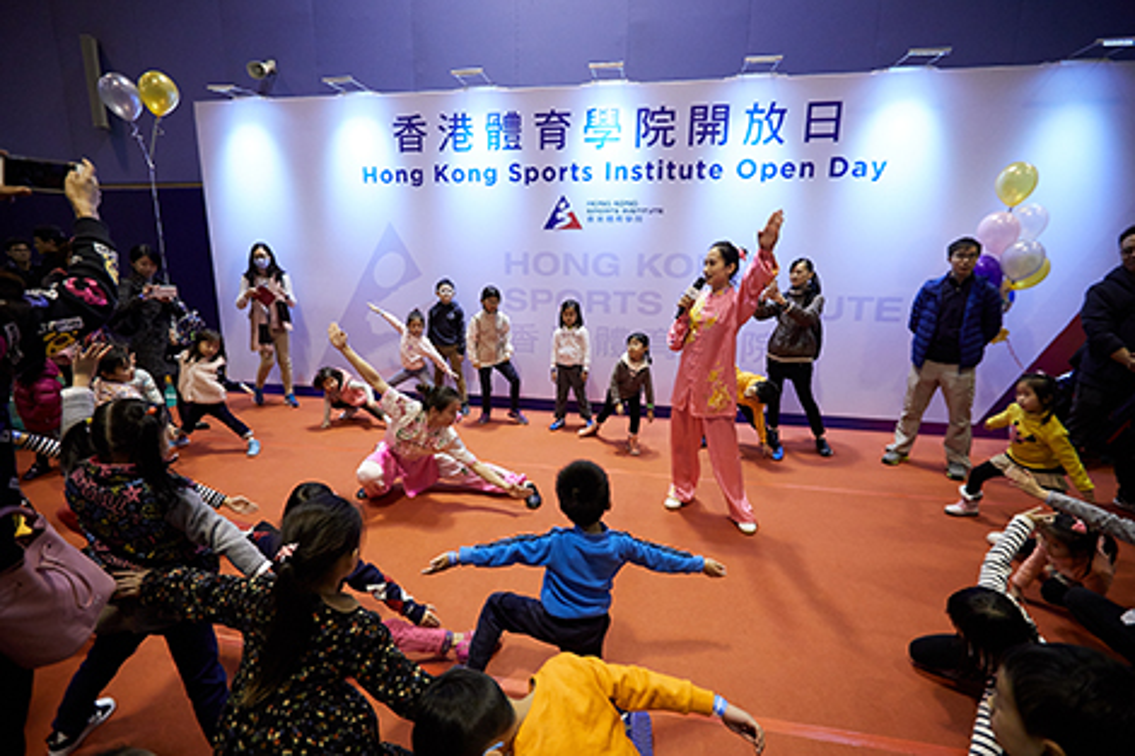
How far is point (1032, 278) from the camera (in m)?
3.879
